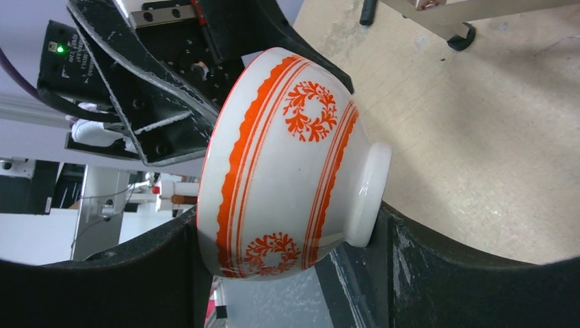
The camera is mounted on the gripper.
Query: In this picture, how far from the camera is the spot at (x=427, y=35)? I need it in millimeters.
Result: 310
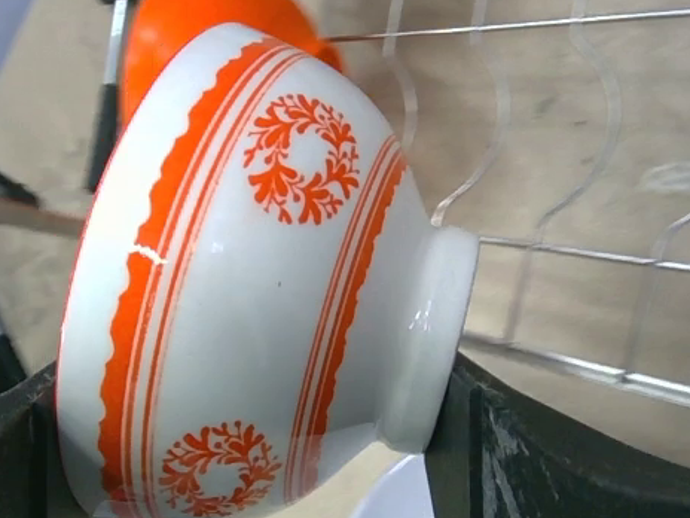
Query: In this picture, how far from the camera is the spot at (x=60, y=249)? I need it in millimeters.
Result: 484
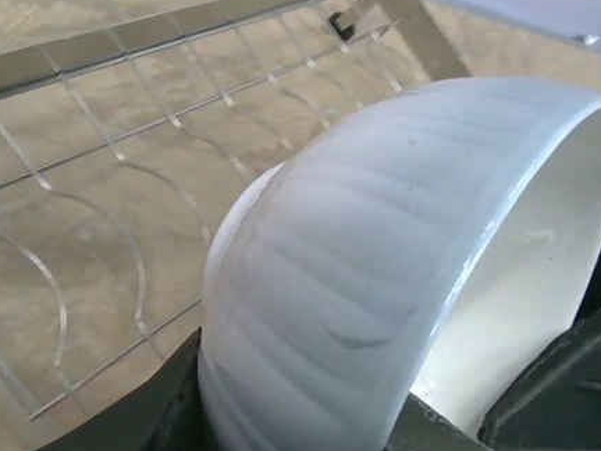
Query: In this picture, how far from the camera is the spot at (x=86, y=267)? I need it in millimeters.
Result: 295
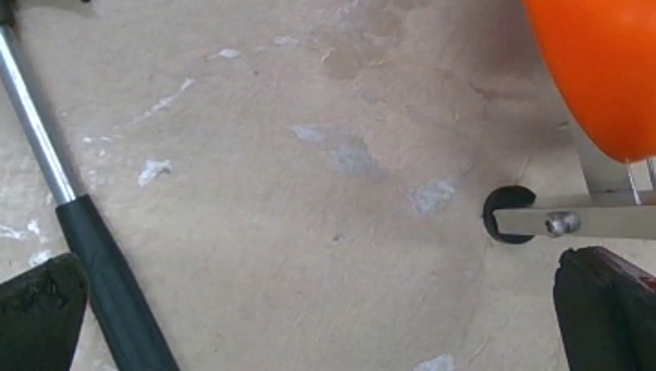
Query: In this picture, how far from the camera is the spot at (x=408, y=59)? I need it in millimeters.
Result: 310
